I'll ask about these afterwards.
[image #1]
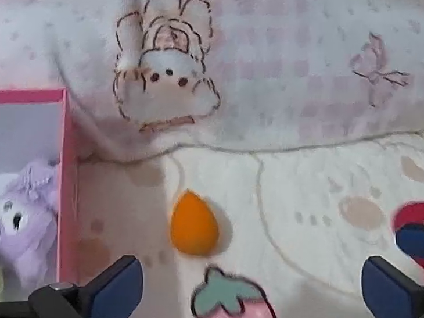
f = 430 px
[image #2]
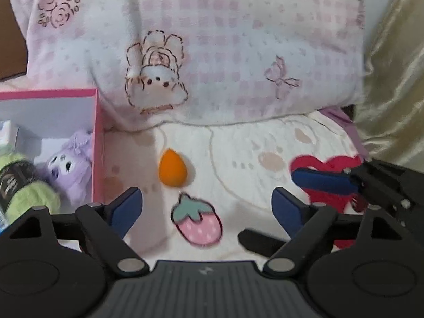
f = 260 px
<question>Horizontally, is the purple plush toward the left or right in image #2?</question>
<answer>left</answer>
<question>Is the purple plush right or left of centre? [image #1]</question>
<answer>left</answer>
